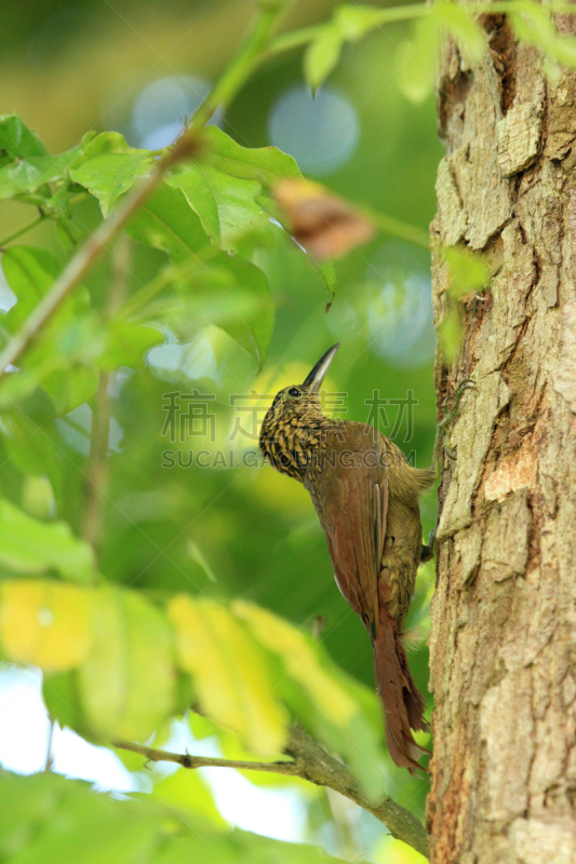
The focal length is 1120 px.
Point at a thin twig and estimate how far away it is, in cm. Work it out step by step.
Pixel: (104, 409)
Endpoints: (95, 550), (121, 237)
Apparent span = sqrt((121 - 95)^2 + (550 - 237)^2) = 314 px
True span: about 16.2 cm
Depth = focal length * true span / apparent span = 1120 * 16.2 / 314 = 57.8 cm
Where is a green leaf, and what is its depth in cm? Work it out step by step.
Pixel: (319, 693)
Endpoints: (241, 601), (382, 780)
Apparent span = sqrt((382 - 241)^2 + (780 - 601)^2) = 228 px
True span: about 7.1 cm
Depth = focal length * true span / apparent span = 1120 * 7.1 / 228 = 34.9 cm
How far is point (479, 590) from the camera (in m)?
0.443
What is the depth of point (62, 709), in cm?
41.6
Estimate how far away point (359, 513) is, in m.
0.670
